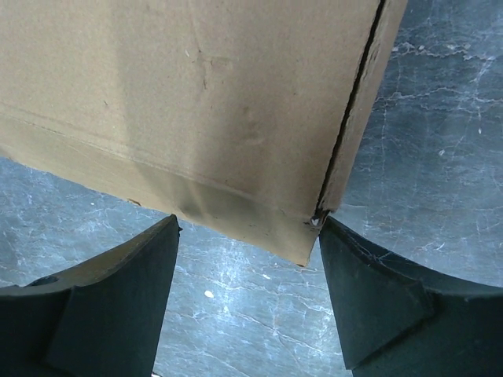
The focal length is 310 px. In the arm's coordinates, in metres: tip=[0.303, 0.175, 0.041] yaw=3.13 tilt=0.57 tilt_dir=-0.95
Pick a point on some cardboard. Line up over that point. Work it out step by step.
Cardboard: pixel (214, 113)
Spot straight below the gripper: (247, 224)
Gap right in the image ≈ -0.008 m
Gap up in the image ≈ 0.055 m
Image right, in the arm's axes = (cos(yaw), sin(yaw)) = (cos(3.13), sin(3.13)) = (-1.000, 0.012)
Image up, in the arm's axes = (-sin(yaw), cos(yaw)) = (-0.012, -1.000)
Move = gap right × image right + gap up × image up = -0.008 × (-1.000, 0.012) + 0.055 × (-0.012, -1.000) = (0.007, -0.055) m
New position = tip + move = (0.303, 0.175) + (0.007, -0.055) = (0.310, 0.120) m
Length of the move = √(0.007² + (-0.055)²) = 0.055 m
Lined up before the move (within 0.02 m)? 0.055 ≥ 0.02, so no
